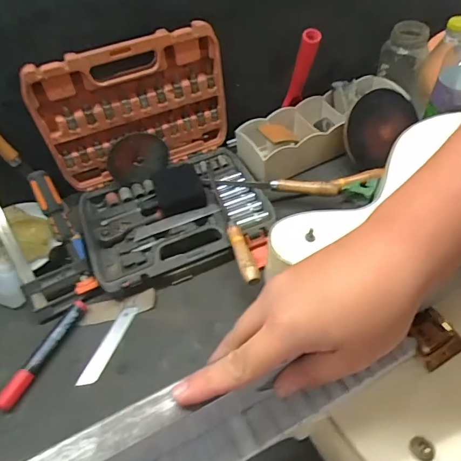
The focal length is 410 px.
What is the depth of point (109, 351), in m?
0.483
